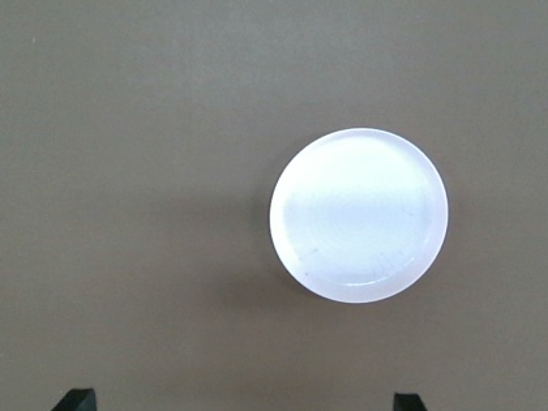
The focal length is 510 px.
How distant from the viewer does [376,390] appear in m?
0.574

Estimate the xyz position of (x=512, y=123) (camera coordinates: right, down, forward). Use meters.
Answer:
(0.248, -0.085, 0.522)

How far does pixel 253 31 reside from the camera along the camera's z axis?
0.512m

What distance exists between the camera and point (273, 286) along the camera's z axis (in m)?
0.556

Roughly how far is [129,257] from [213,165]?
0.138 meters

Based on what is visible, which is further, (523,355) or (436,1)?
(523,355)

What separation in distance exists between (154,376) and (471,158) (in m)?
0.427

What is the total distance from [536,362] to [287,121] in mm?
393

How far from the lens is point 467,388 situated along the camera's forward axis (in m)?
0.571

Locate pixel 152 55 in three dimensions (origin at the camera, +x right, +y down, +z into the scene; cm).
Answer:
(-12.4, -15.2, 51.8)

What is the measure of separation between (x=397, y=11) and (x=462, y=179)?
7.29 inches

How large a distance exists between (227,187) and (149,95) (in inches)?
4.85

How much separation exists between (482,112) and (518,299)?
211 mm

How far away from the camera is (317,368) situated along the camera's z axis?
571 millimetres

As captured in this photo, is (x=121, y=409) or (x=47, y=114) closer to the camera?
(x=47, y=114)

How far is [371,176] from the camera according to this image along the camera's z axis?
531 mm

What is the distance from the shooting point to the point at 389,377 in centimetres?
57.1

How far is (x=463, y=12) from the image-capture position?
50.5 centimetres

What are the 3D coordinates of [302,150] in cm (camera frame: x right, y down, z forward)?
(2.9, -5.7, 53.1)

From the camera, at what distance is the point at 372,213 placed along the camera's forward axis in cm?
53.8

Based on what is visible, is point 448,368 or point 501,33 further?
point 448,368
